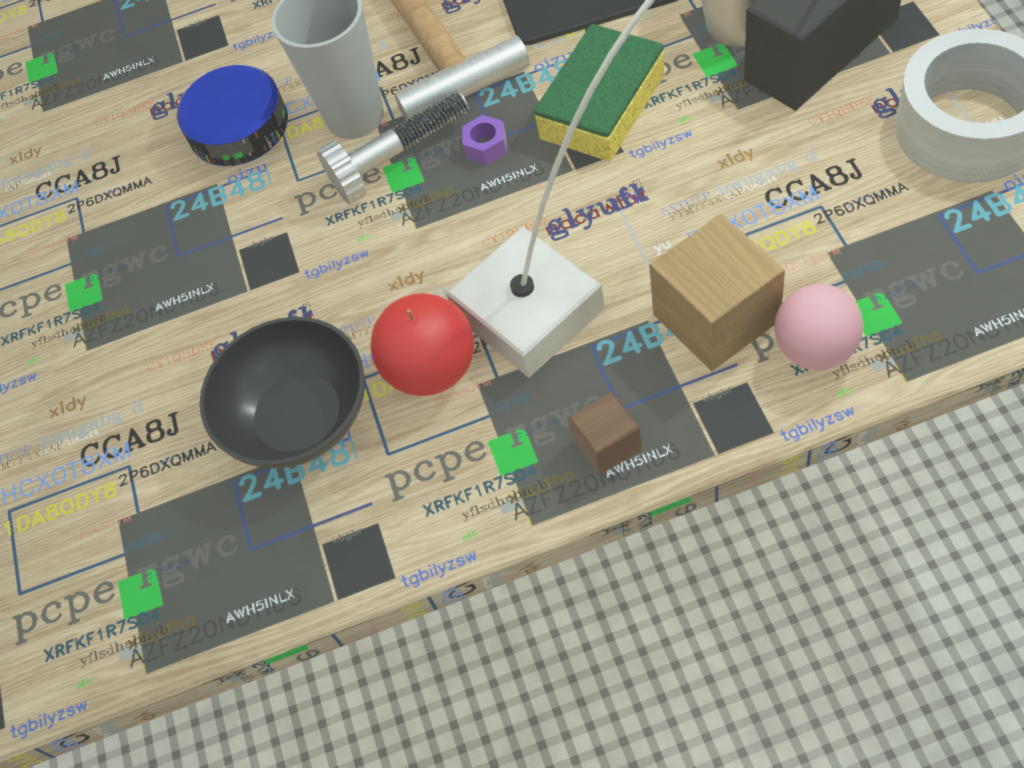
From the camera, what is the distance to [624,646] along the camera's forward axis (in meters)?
1.44

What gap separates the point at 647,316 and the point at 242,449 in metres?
0.30

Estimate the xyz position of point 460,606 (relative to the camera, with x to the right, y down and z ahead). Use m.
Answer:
(-0.064, 0.278, 1.497)

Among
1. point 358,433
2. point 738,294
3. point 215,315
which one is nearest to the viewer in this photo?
point 738,294

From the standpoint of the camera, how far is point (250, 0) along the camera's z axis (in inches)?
42.38

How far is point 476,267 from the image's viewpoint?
33.55 inches

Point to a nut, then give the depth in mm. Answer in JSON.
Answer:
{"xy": [483, 131], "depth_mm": 949}

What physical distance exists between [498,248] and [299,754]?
2.713ft

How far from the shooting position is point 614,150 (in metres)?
0.92

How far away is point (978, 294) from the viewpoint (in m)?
0.82

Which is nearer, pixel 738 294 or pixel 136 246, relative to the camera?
pixel 738 294

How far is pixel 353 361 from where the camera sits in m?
0.83

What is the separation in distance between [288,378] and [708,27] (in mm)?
440

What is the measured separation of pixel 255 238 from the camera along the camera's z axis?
3.078 ft

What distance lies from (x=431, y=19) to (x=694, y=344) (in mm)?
380

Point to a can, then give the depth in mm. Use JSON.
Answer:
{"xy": [232, 115], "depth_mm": 959}

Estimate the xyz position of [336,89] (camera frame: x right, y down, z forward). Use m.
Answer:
(-0.134, -0.225, 0.918)

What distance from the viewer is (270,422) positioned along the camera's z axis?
847 millimetres

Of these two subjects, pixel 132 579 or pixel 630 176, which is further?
pixel 630 176
